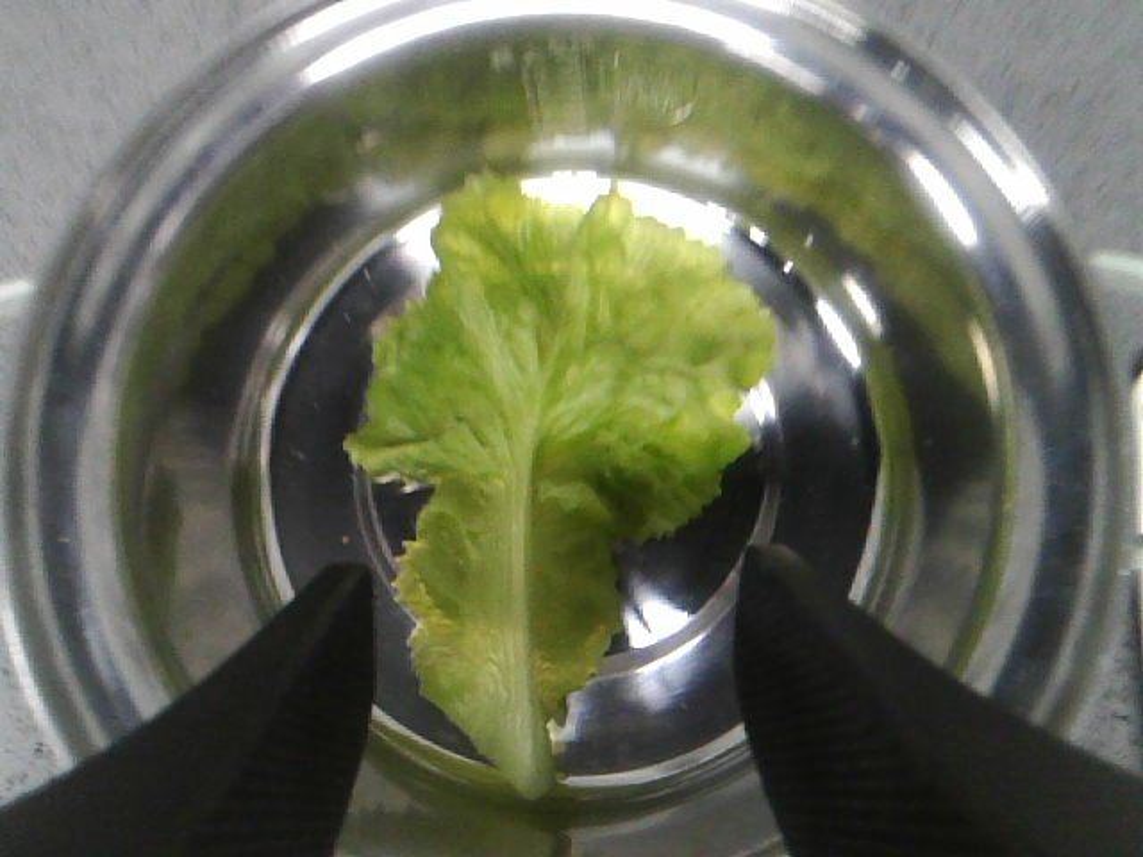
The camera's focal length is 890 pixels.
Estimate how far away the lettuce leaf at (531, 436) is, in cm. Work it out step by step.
True size ≈ 15.1 cm
Edges: (411, 646), (655, 222)
Apparent size = √((655 - 411)² + (646 - 222)²) = 489 px
Depth = focal length × true size / apparent size = 890 × 15.1 / 489 = 27.5 cm
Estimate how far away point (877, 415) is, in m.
0.263
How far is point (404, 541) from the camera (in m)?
0.252
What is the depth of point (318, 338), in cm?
29.2
